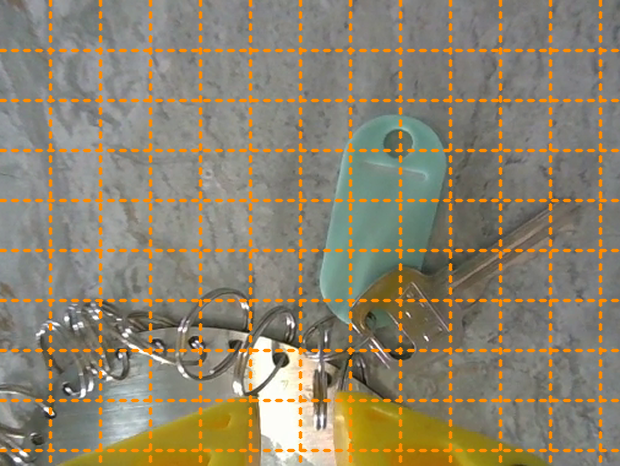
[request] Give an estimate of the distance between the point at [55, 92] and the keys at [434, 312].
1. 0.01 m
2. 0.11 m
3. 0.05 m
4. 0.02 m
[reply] 2.
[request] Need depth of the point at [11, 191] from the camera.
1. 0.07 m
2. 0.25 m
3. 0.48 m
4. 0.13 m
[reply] 4.
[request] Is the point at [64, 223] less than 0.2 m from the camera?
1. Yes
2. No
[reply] 1.
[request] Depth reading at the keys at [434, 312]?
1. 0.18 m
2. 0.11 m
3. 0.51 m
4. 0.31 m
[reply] 2.
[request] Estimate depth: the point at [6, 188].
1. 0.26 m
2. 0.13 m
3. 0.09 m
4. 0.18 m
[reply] 2.
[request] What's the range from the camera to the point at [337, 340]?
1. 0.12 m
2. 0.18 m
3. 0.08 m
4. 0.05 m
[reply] 1.
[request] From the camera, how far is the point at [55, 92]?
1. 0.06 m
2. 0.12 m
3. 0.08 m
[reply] 2.
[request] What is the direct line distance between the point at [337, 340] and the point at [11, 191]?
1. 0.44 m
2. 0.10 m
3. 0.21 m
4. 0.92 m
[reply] 2.
